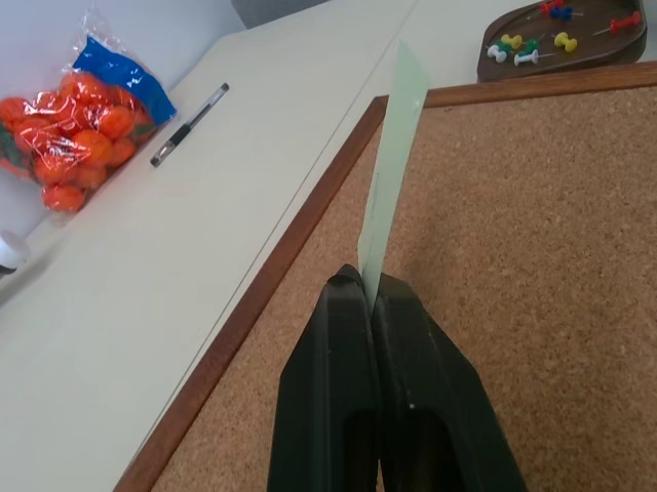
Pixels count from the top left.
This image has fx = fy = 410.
Quick one: depth of point (167, 374)? Answer in a sentence.
Answer: Point (167, 374) sits about 8.8in away.
What's the straight distance from point (533, 395) over to point (402, 359)? Tell me briefly.
Answer: Straight line: 3.4in.
How far from the camera would you say point (402, 359) is? Answer in a sentence.
Answer: It's roughly 2.5in from the lens.
In the actual world, point (265, 330) is how far from point (196, 368)? Answer in a sentence.
Answer: My estimate is 1.6in.
